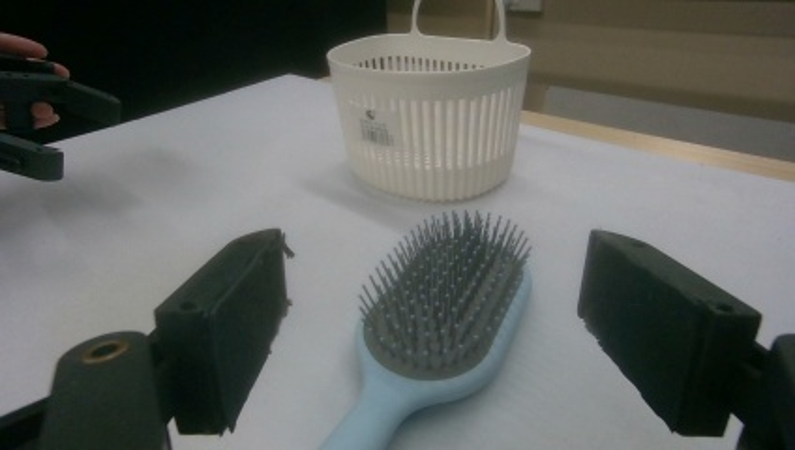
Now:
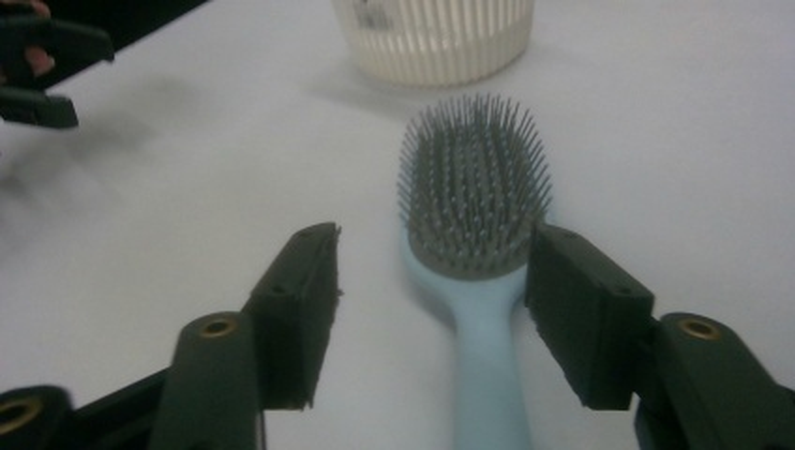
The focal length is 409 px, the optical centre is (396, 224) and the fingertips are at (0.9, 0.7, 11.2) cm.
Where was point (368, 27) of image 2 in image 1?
[370, 140]
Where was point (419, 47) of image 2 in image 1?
[413, 164]
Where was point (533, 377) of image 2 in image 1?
out of view
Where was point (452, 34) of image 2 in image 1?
[445, 158]
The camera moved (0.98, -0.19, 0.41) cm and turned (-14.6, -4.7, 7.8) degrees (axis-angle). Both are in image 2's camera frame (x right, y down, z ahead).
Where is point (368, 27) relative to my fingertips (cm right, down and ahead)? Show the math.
Same point in image 1: (370, 140)
Lens distortion: small
Without the rotation = (370, 140) rotated by (14.6, 4.7, -7.8) degrees = (383, 26)
Disparity in x = 383 − 368 = 15 px
Pixels from centre = 383 − 396 = -13 px
Depth = (focal length × move right − pixels from centre × move ahead) / disparity = (409 × 0.98 − (-13) × 0.41) / 15 = (400.82 − (-5.33)) / 15 = 406.15 / 15 = 27.1 cm
Right of the camera ≈ -1.9 cm
Down from the camera ≈ -13.2 cm
From the fingertips = (right, down, depth) − fingertips = (-1.9, -13.2, 27.1) − (0.9, 0.7, 11.2) = (-2.8, -13.9, 15.9) cm
Between the fingers? no
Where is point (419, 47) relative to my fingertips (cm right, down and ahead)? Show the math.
Same point in image 1: (413, 164)
Lens distortion: small
Without the rotation = (413, 164) rotated by (14.6, 4.7, -7.8) degrees = (433, 46)
Disparity in x = 433 − 419 = 14 px
Pixels from centre = 433 − 396 = 37 px
Depth = (focal length × move right − pixels from centre × move ahead) / disparity = (409 × 0.98 − 37 × 0.41) / 14 = (400.82 − 15.17) / 14 = 385.65 / 14 = 27.5 cm
Right of the camera = (x − centre x) × depth / focal length = (419 − 396) × 27.5 / 409 = 1.5 cm
Down from the camera = (y − centre y) × depth / focal length = (47 − 224) × 27.5 / 409 = -11.9 cm
From the fingertips = (right, down, depth) − fingertips = (1.5, -11.9, 27.5) − (0.9, 0.7, 11.2) = (0.6, -12.6, 16.3) cm
Between the fingers? no
